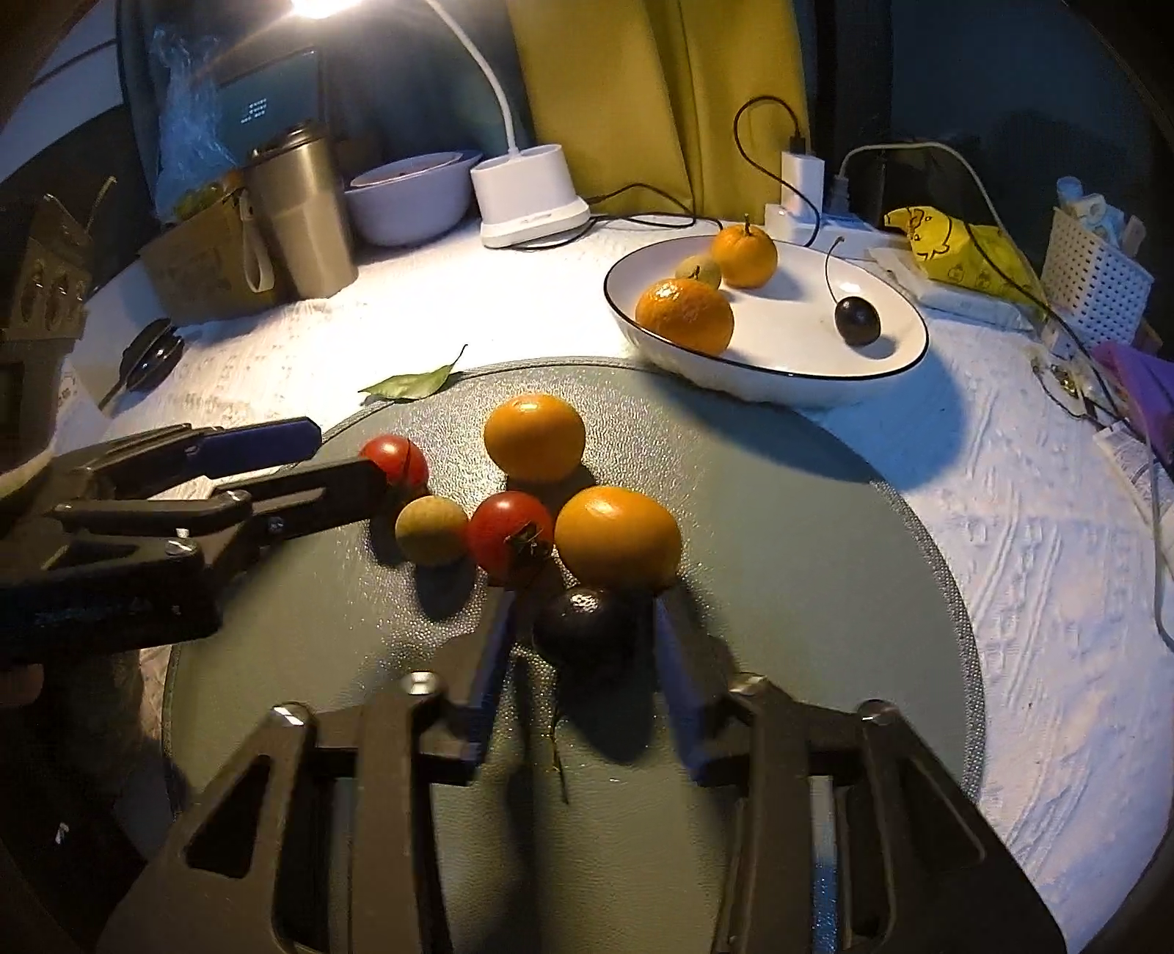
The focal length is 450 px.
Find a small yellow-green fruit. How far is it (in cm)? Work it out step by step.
Position in the image: (430, 528)
Opposite edges: (431, 495), (431, 566)
Apparent size = 566 - 495 = 71 px
True size ≈ 2.3 cm
Depth = focal length * true size / apparent size = 450 * 2.3 / 71 = 14.6 cm
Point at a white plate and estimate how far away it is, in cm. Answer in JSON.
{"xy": [789, 352], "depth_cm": 20.4}
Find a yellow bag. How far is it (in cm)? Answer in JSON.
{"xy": [931, 246], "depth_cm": 22.5}
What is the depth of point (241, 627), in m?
0.137
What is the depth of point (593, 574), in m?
0.121
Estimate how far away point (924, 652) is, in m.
0.105
